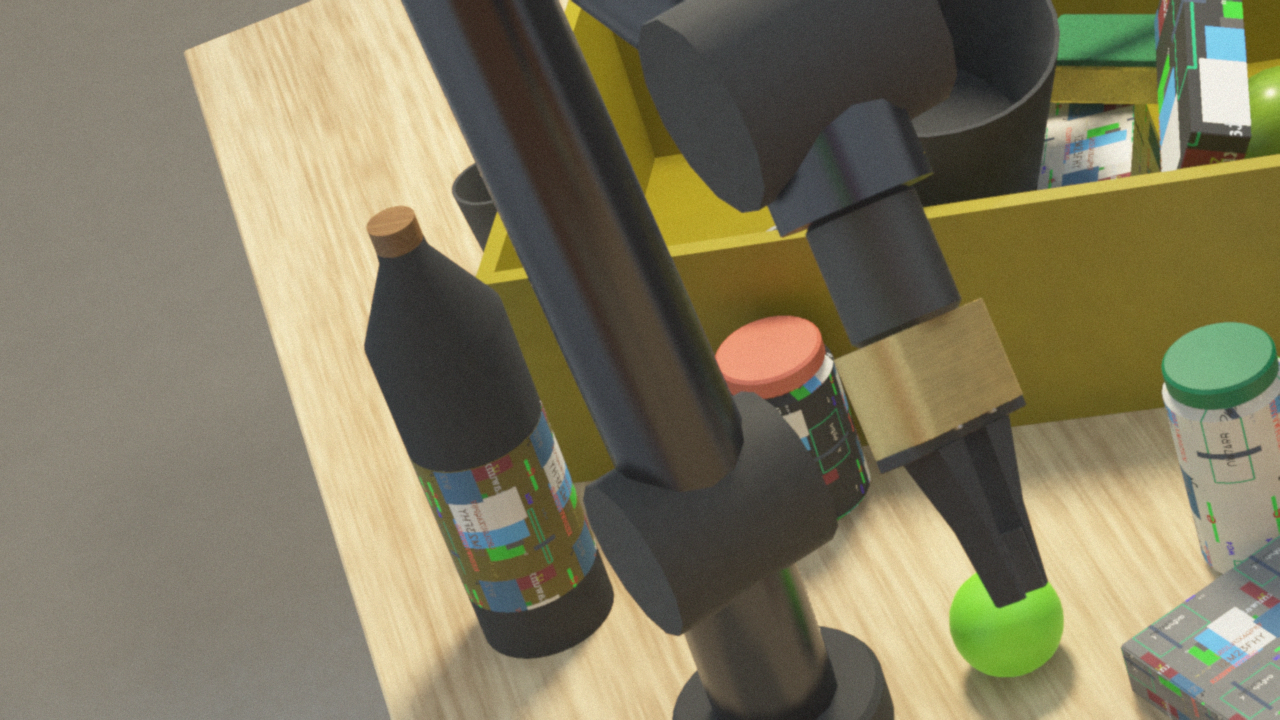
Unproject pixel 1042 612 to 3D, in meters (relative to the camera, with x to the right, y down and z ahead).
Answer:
(0.232, 0.145, 1.819)

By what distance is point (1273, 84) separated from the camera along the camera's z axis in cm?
212.8

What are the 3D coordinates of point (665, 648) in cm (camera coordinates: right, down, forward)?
(1.6, 17.9, 196.5)

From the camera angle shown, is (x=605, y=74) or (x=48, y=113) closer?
(x=605, y=74)

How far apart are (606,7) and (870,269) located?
18.0 centimetres

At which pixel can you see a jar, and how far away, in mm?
(1227, 436), 1790 mm

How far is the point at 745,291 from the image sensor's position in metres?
2.008

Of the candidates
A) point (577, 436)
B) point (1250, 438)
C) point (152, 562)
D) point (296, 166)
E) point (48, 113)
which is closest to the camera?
point (1250, 438)

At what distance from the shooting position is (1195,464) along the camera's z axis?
1.816 meters

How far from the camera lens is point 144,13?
4333mm

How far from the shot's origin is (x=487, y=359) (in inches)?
73.82

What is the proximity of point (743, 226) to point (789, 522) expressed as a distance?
2.007 feet

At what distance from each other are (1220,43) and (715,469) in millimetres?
474

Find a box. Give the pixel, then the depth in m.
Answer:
[1201,83], 1.940 m

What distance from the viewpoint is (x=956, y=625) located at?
1.833 metres

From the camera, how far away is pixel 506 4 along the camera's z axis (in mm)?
1611

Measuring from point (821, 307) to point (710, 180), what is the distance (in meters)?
0.579

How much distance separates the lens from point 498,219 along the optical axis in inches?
82.58

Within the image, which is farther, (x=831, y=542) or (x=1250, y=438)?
(x=831, y=542)
